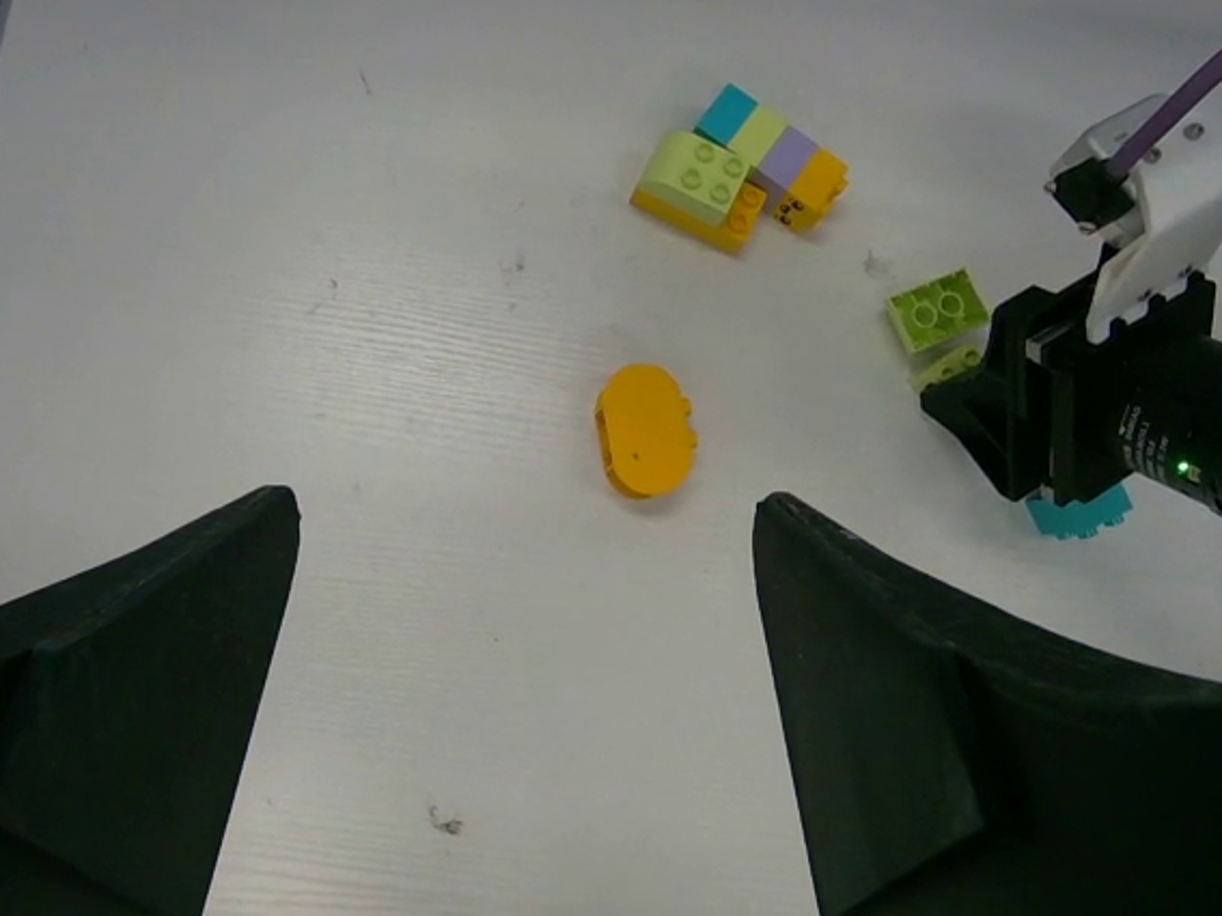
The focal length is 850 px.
Quick check: is the lime green brick seen at (x=938, y=311) too wide for fingers that open to 1 centimetre? (yes/no)

Yes

what's the camera-frame offset from the lime-green rectangular brick seen at (x=949, y=365) to the lime green brick seen at (x=938, y=311) (left/right, up/down, forward/back)?

Left by 0.6 centimetres, up by 2.7 centimetres, back by 0.2 centimetres

